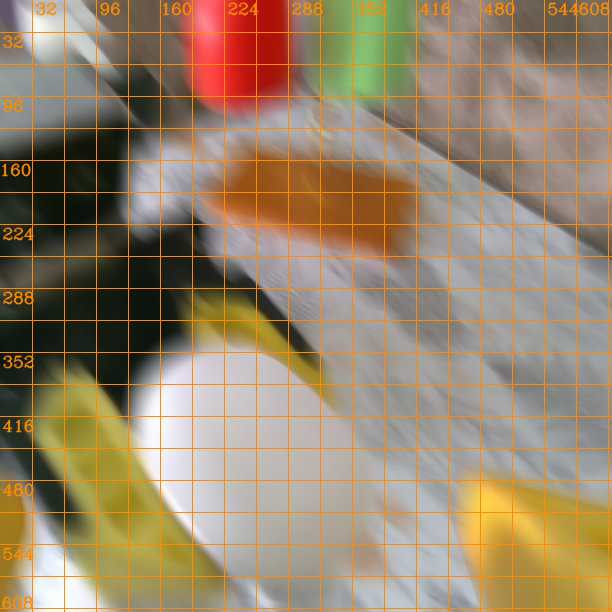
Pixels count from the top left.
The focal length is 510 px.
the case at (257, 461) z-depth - 4.2in.
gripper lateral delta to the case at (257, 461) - 0.1in to the right.
